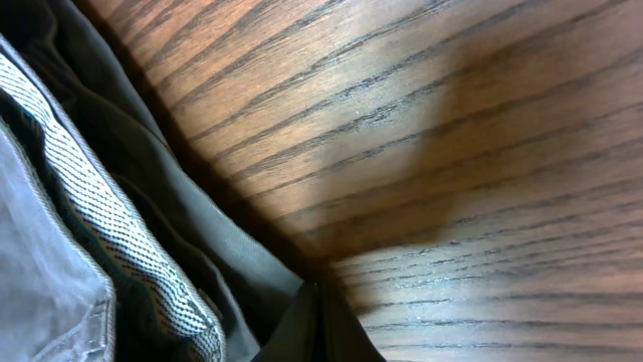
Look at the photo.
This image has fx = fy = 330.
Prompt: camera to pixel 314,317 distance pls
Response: From the lens, pixel 314,317 is about 0.071 meters away.

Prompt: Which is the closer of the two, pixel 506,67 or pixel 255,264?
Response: In the comparison between pixel 506,67 and pixel 255,264, the closer to the camera is pixel 506,67.

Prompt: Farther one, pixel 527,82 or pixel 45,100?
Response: Of pixel 527,82 and pixel 45,100, the one farther from the camera is pixel 45,100.

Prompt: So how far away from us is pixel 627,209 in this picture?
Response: From where the picture was taken, pixel 627,209 is about 0.079 meters away.

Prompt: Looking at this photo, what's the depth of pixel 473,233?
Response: Along the camera's viewing axis, pixel 473,233 is 0.092 meters out.

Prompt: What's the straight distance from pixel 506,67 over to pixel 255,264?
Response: The straight-line distance between pixel 506,67 and pixel 255,264 is 0.093 meters.

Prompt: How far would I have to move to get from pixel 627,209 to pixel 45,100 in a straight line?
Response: Between pixel 627,209 and pixel 45,100, the distance is 0.161 meters.

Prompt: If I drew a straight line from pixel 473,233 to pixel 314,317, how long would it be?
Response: The vector from pixel 473,233 to pixel 314,317 has a length of 0.052 meters.

